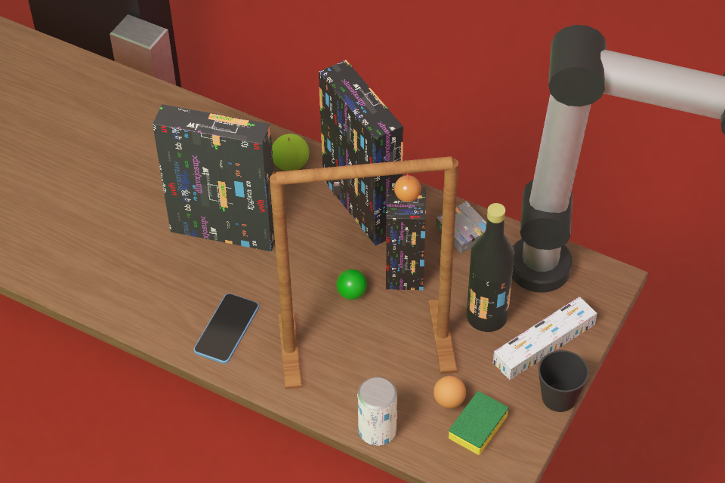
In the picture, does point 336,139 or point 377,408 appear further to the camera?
point 336,139

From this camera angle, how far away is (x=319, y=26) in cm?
464.8

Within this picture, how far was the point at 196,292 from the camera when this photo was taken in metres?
2.907

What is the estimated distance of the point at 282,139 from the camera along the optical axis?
3.057m

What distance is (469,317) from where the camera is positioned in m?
2.845

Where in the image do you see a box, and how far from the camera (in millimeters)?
(359, 142), 2814 millimeters

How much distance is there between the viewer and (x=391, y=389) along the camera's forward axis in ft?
8.604

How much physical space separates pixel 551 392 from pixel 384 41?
6.969ft

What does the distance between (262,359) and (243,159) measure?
0.362m

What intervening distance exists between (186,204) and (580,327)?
762 mm

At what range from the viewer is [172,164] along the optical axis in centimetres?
283.8

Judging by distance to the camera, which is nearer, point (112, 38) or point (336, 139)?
point (336, 139)

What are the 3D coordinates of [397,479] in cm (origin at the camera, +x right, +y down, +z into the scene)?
(8.3, 56.1, 367.7)

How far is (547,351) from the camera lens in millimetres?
2797

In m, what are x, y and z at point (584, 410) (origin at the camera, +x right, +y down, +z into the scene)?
(0.539, 0.410, 3.793)

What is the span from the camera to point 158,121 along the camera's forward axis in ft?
9.074

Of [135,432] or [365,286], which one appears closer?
[365,286]

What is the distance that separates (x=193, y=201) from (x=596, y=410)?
52.84 inches
